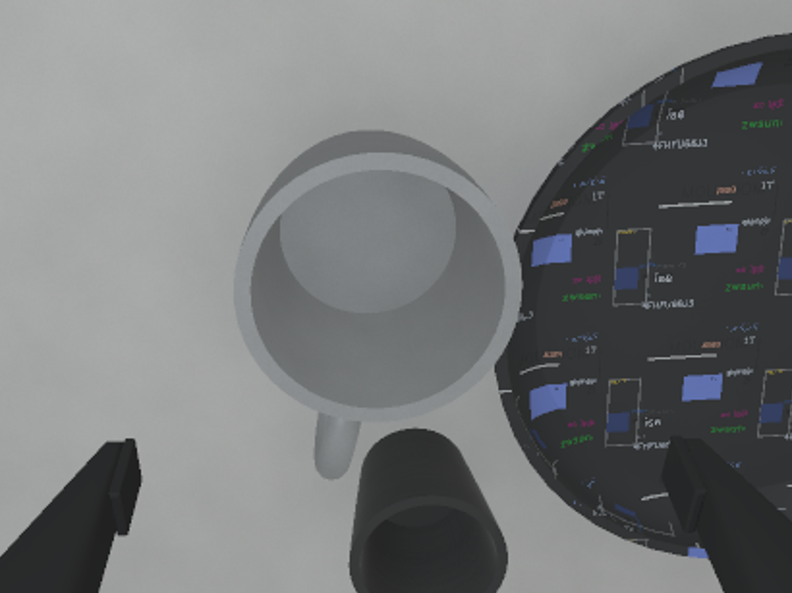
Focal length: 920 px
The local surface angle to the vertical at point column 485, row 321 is 2 deg.
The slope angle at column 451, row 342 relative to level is 86 deg.
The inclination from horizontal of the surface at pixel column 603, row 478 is 34 deg.
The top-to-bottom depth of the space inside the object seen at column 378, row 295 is 5.6 centimetres.
